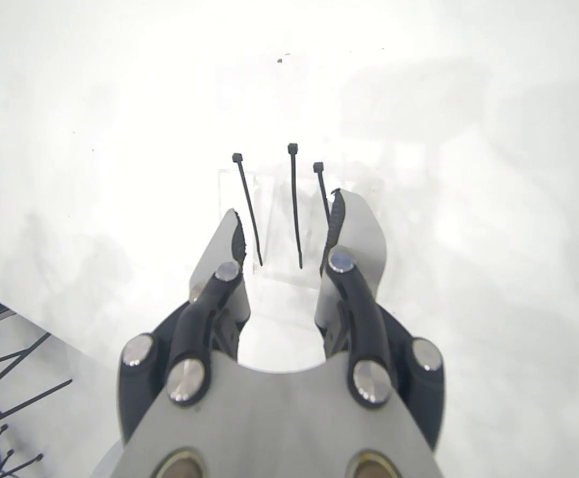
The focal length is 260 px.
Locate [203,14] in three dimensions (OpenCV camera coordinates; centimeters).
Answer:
(-5.8, -15.3, 14.8)

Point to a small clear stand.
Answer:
(273, 271)

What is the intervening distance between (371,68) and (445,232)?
10.6 centimetres

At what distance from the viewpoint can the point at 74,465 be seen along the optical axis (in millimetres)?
2561

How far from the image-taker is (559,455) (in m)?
0.163

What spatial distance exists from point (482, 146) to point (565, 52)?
0.049 meters

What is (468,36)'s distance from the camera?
0.112 meters

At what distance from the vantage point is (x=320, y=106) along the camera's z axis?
145 millimetres

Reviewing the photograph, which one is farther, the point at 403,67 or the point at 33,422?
the point at 33,422

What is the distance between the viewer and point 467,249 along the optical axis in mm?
146

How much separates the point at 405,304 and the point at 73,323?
39.2cm

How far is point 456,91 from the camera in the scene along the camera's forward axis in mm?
122

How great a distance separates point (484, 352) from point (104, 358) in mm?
395

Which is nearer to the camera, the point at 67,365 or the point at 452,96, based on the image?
the point at 452,96

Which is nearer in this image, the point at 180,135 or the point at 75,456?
the point at 180,135

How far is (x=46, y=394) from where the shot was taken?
1832 mm

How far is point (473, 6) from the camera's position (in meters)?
0.107

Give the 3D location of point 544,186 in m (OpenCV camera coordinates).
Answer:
(0.134, -0.028, 0.124)
